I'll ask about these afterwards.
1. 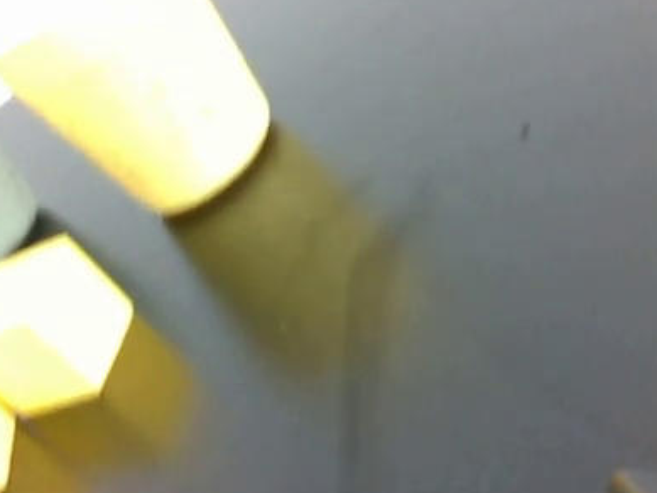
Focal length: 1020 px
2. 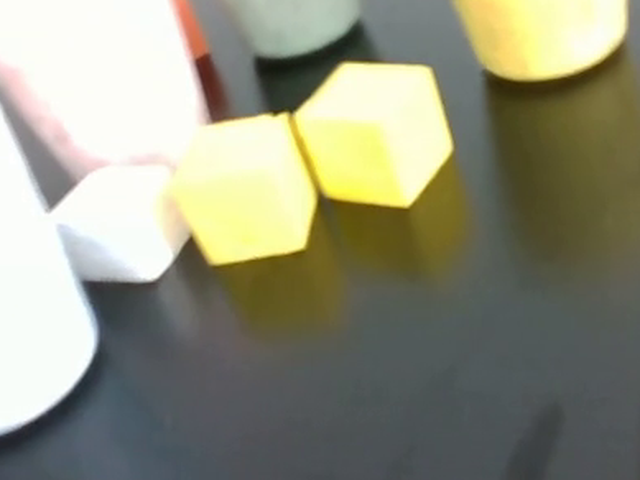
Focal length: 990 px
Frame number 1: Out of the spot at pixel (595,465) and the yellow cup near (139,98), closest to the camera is the spot at pixel (595,465).
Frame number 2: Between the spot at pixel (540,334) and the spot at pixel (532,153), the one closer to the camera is the spot at pixel (540,334).
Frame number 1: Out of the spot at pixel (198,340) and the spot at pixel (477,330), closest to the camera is the spot at pixel (477,330).
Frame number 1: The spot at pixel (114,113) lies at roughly 33.6 cm from the camera.
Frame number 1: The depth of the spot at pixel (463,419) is 22.1 cm.
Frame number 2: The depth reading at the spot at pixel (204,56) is 49.7 cm.
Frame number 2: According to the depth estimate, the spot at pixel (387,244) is 32.8 cm from the camera.
